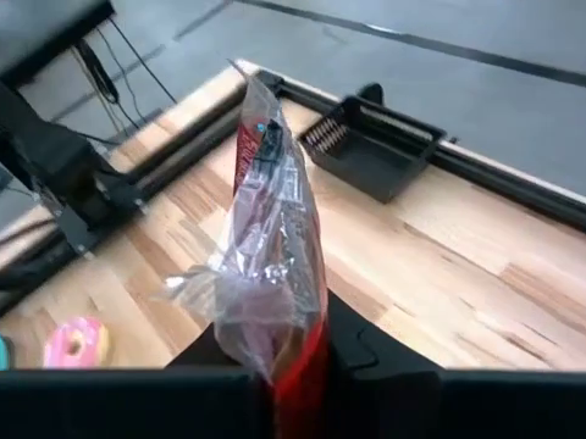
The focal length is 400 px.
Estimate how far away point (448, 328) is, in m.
0.393
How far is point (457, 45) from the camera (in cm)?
208.1
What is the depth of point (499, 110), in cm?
173.2
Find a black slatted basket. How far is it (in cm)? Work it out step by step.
Pixel: (369, 144)
Endpoints: (323, 116), (420, 171)
Apparent size = √((420 − 323)² + (171 − 116)²) = 112 px
Real size ≈ 15.5 cm
Depth = focal length × real size / apparent size = 400 × 15.5 / 112 = 55.4 cm
